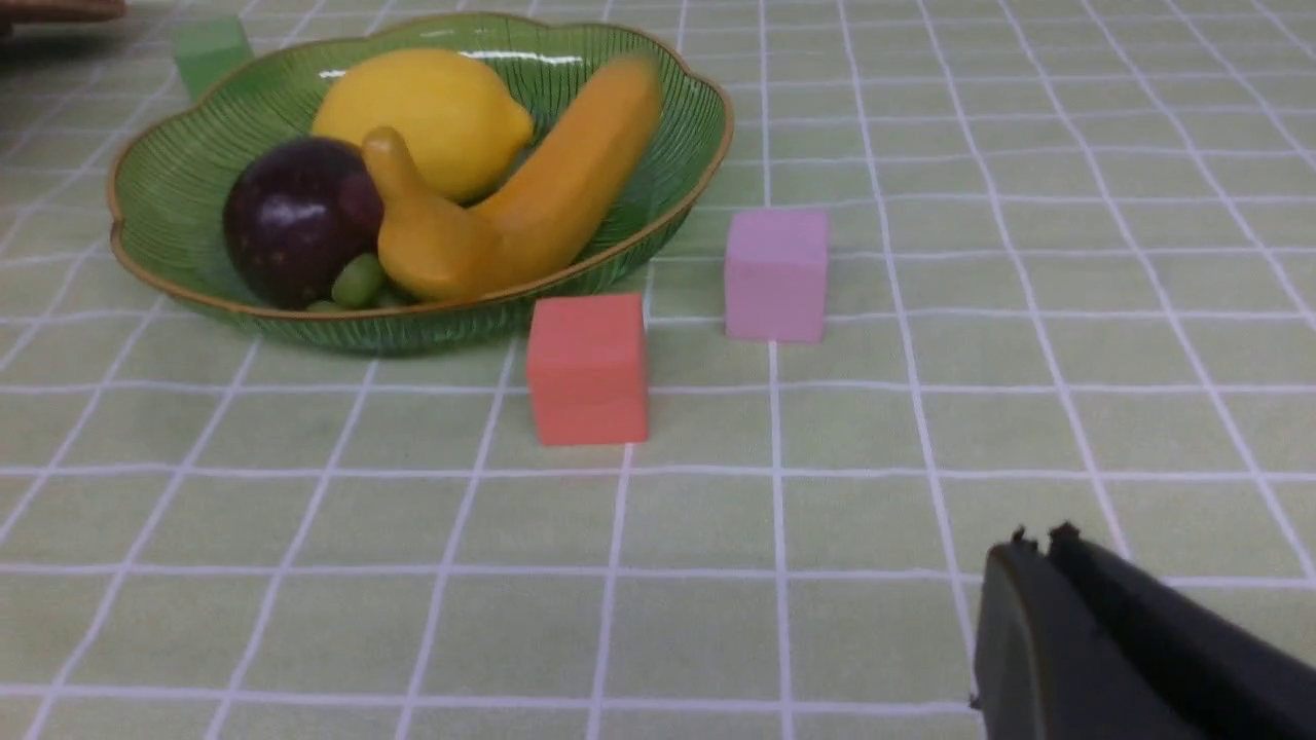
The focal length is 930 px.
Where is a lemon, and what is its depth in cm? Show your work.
Pixel: (423, 90)
Opposite edges: (344, 72), (517, 154)
Size in pixels = sqrt((517 - 344)**2 + (154 - 72)**2) = 191 px
Real size ~ 8.1 cm
Depth = focal length * real size / size in pixels = 930 * 8.1 / 191 = 39.4 cm
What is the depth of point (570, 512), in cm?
28.0
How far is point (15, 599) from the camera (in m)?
0.271
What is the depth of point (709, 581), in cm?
25.8
